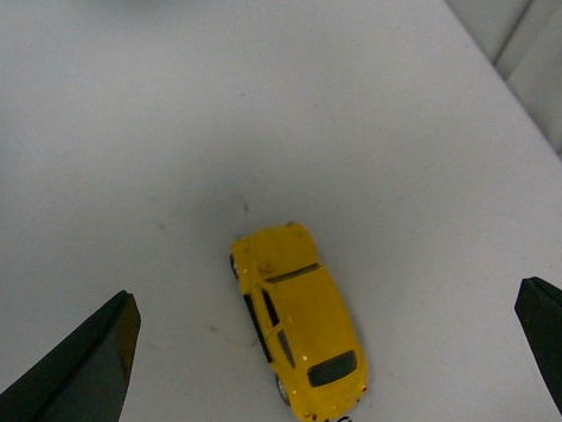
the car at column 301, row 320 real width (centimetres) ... 4.8
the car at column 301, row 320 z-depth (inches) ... 8.8
